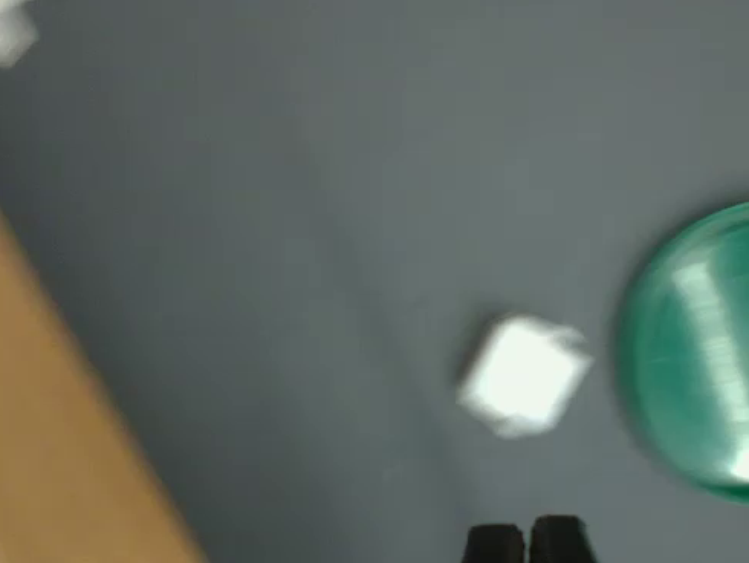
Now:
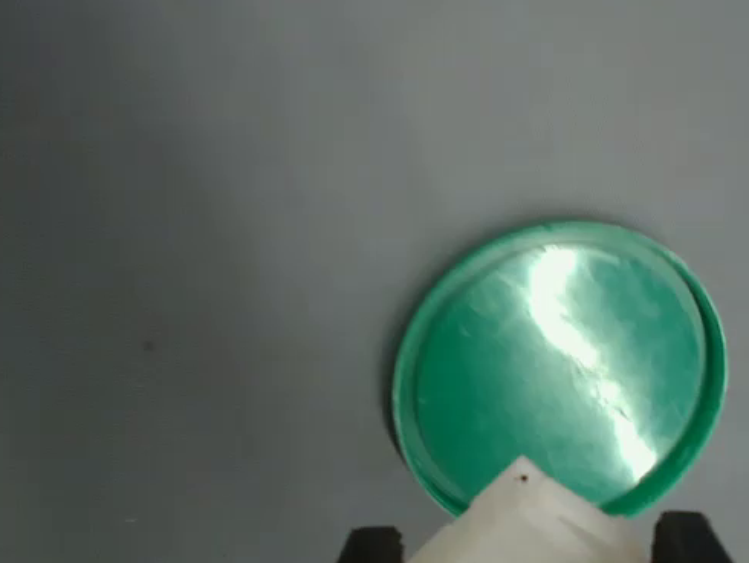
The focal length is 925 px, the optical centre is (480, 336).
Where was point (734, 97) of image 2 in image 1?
out of view
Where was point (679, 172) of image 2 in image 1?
out of view
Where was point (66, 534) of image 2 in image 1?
[333, 466]
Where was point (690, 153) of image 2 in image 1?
out of view
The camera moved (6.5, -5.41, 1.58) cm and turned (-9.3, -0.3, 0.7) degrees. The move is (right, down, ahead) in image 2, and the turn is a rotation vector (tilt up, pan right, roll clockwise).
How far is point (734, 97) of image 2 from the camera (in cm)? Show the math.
In image 1: out of view, so can't triangulate
Estimated depth ≈ 22.4 cm
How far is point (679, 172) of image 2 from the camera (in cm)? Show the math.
In image 1: out of view, so can't triangulate
Estimated depth ≈ 22.7 cm
